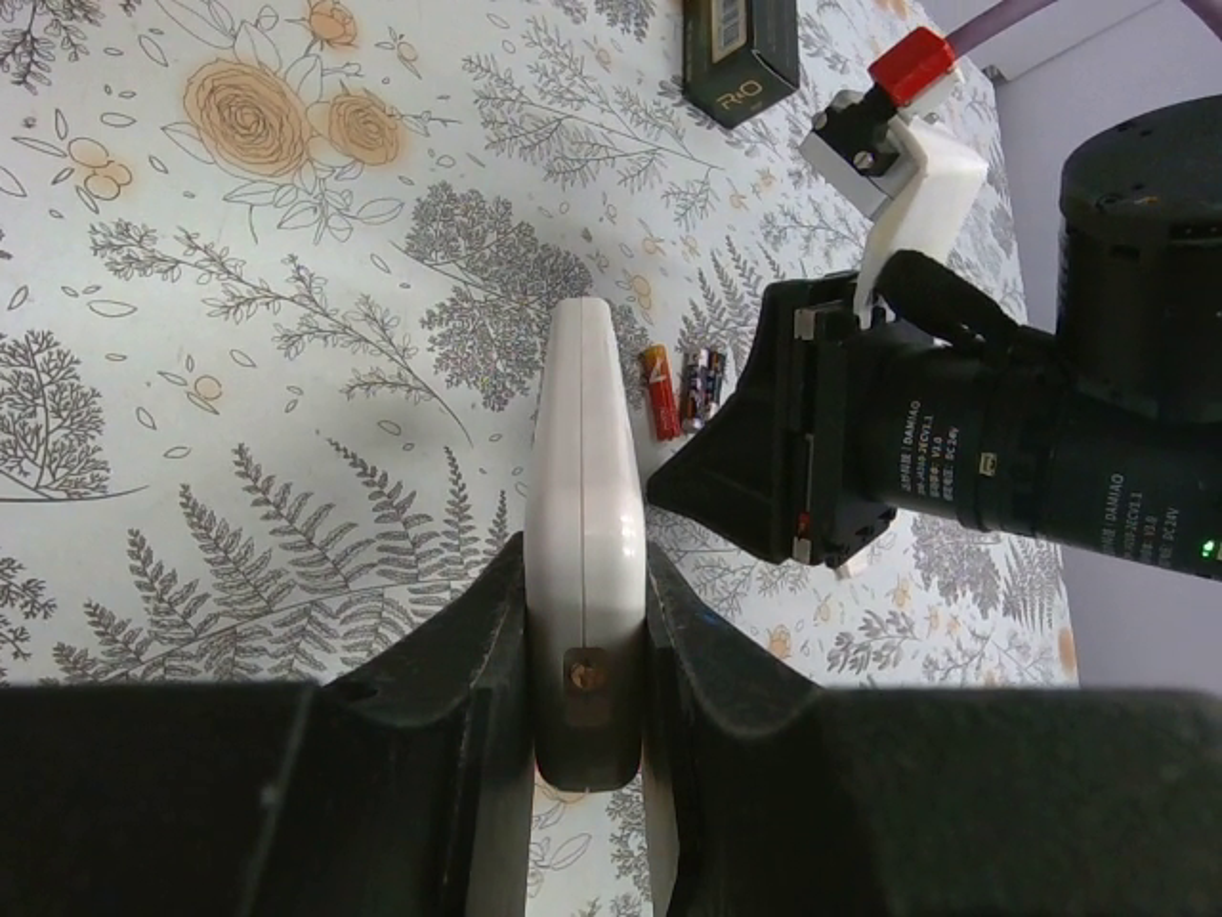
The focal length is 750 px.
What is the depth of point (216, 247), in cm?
22.9
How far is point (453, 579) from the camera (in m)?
0.266
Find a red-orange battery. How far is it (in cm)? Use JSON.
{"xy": [655, 362], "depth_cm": 34.5}
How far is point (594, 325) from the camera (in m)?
0.167
